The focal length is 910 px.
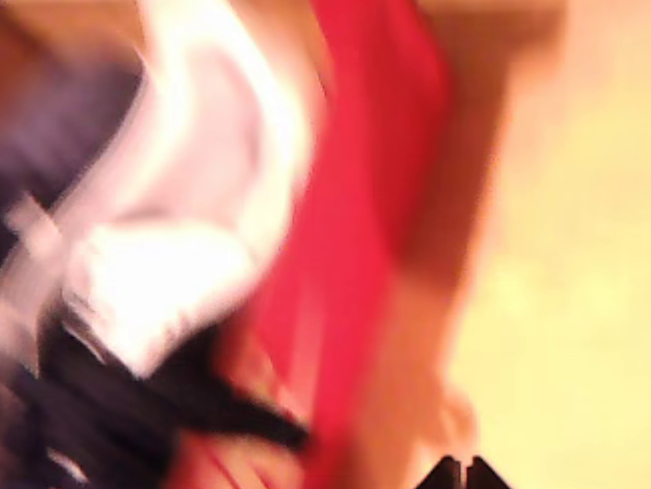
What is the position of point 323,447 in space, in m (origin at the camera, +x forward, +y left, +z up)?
(0.291, 0.001, -0.065)

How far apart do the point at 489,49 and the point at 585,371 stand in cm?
14.9

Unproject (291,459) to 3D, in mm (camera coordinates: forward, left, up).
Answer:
(276, 10, -65)

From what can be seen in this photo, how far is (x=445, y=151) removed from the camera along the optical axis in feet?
1.15

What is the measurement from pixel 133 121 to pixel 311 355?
8.4 centimetres

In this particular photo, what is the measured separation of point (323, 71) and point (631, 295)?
0.12 meters

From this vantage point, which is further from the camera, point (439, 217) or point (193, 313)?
point (439, 217)

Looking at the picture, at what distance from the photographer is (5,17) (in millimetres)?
414

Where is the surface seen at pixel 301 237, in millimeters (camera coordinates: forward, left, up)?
(255, 7, 2)

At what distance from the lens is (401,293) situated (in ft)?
1.07

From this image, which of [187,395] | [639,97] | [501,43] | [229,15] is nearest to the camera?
[187,395]

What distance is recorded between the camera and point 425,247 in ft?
1.09

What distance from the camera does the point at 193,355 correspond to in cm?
23.9

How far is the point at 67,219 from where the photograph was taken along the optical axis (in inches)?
10.24

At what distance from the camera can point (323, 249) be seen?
0.27 metres

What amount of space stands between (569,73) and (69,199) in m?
0.18

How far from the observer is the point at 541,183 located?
1.051ft

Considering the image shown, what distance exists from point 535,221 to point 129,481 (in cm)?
16.1

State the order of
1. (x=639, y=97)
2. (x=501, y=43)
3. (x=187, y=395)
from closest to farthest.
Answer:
(x=187, y=395)
(x=639, y=97)
(x=501, y=43)

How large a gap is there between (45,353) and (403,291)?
0.13 m

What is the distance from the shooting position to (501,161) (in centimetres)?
33.4

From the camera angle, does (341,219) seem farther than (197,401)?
Yes
